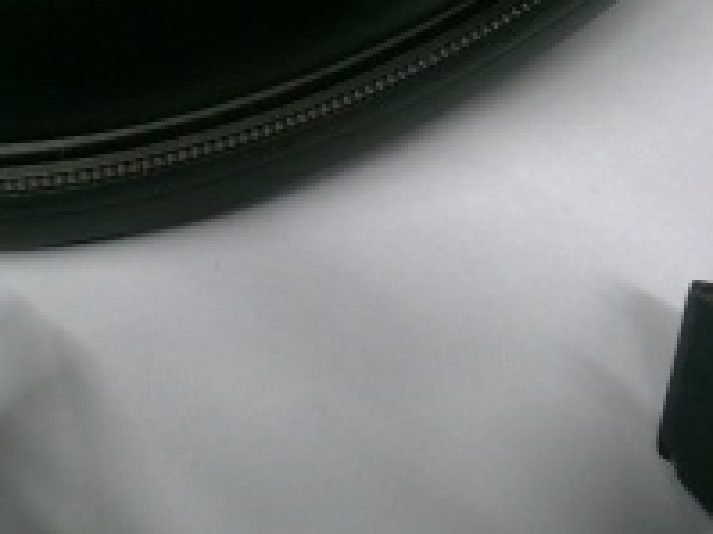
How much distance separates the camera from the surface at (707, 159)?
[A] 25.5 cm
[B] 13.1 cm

B

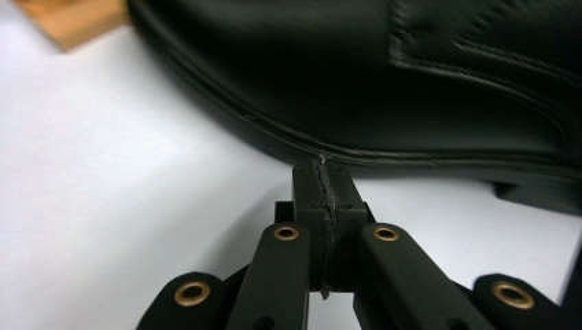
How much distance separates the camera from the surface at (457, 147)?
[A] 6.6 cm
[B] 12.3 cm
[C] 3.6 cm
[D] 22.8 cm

B

